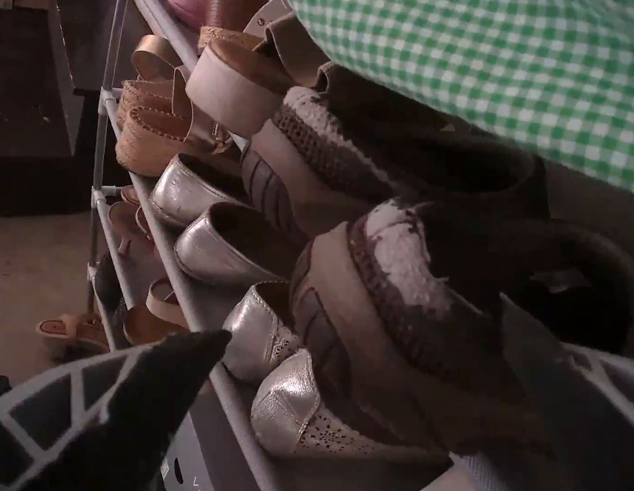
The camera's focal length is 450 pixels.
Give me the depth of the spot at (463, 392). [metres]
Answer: 0.12 m.
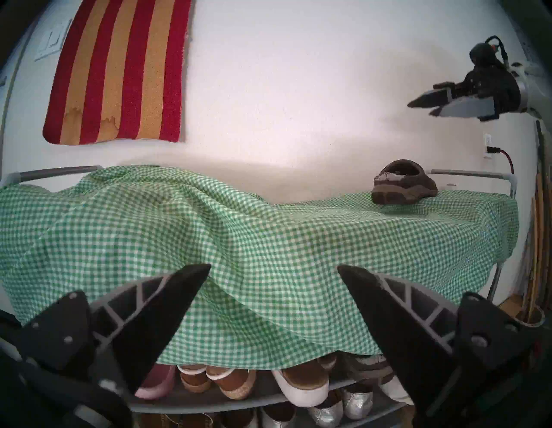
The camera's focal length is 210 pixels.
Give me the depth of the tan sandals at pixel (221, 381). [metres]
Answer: 0.27 m.
